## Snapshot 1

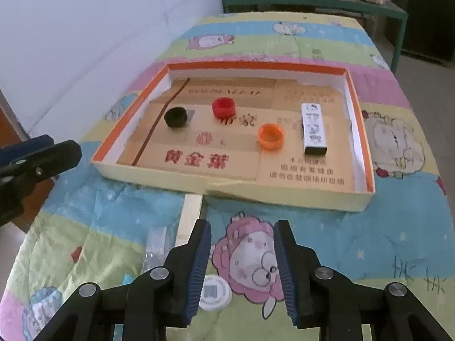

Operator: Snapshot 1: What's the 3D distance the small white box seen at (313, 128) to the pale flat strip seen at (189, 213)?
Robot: 0.165 metres
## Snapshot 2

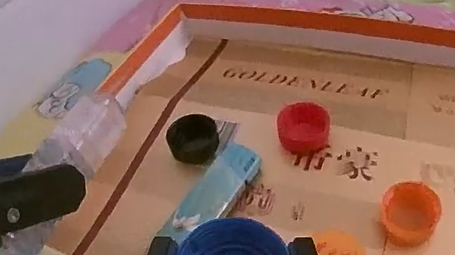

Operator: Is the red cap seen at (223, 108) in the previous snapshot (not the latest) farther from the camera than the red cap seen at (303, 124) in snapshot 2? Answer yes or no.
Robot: yes
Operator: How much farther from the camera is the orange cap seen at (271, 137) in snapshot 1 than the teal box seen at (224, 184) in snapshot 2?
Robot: 0.047 metres
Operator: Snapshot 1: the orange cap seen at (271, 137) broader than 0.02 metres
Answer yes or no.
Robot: yes
